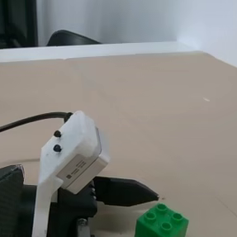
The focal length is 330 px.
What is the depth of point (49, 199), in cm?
21.4
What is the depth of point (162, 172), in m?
0.376
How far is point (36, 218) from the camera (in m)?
0.218
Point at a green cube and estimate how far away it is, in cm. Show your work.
Location: (160, 227)
Edges: (136, 220), (185, 231)
Apparent size = sqrt((185 - 136)^2 + (231 - 220)^2) = 50 px
Physical size: about 4.0 cm
Distance from the camera = focal length * physical size / apparent size = 330 * 4.0 / 50 = 26.4 cm
